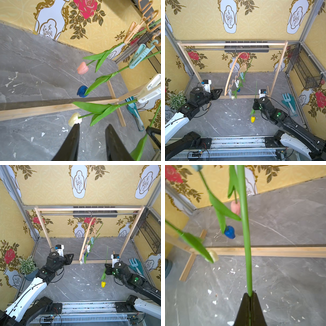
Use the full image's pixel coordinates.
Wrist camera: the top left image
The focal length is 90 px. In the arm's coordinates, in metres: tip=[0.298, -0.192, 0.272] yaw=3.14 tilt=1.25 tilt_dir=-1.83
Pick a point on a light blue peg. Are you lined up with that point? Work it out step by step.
Light blue peg: pixel (139, 55)
Where the gripper would land, going straight down: (35, 147)
Offset right in the picture ≈ 0.099 m
Offset up in the picture ≈ 0.143 m
Picture right, in the arm's axes = (cos(yaw), sin(yaw)) = (cos(3.14), sin(3.14)) = (-1.000, 0.002)
Picture up, in the arm's axes = (-sin(yaw), cos(yaw)) = (-0.002, -1.000)
Move = offset right · picture right + offset up · picture up = 0.099 · (-1.000, 0.002) + 0.143 · (-0.002, -1.000) = (-0.099, -0.143) m
Goal = tip + move = (0.298, -0.192) + (-0.099, -0.143) = (0.199, -0.335) m
Distance to move = √((-0.099)² + (-0.143)²) = 0.174 m
Lined up (within 0.02 m)? 0.174 ≥ 0.02, so no
